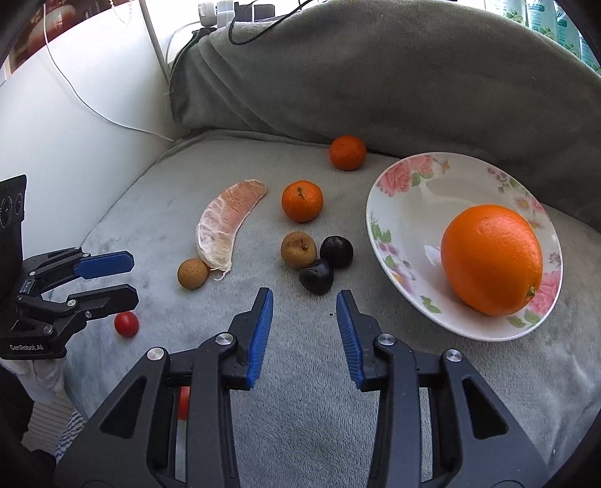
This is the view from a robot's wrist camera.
(1) I want to know how far the large round orange at (492, 259) is from the spot at pixel (257, 137). Answer in centimetres.
Solution: 35.1 centimetres
(2) What's the range from the camera to the pale pink peeled pomelo segment at (225, 222) (centimetres)?
Solution: 21.1 centimetres
(3) Which lies at a shorter distance from the camera: the spot at pixel (257, 137) or the grey plush sofa cushion at (319, 375)?
Solution: the grey plush sofa cushion at (319, 375)
(4) Is the spot at pixel (422, 231) at less than 9 centimetres from the camera? True or false?
Solution: false
(5) In this picture, how far from the camera is the large round orange at (492, 259) (centimetres)?
Solution: 8.7 centimetres
(6) Which of the white floral-rimmed ceramic plate at (398, 210) and the spot at pixel (367, 339) is at the greater distance from the camera?
Solution: the white floral-rimmed ceramic plate at (398, 210)
(7) Work out how far the spot at pixel (134, 341) is from the camera's viewpoint. Answer in centimetres.
Solution: 15.0 centimetres
(8) distance from camera to the spot at pixel (256, 303) (centimetres)?
Solution: 10.3 centimetres
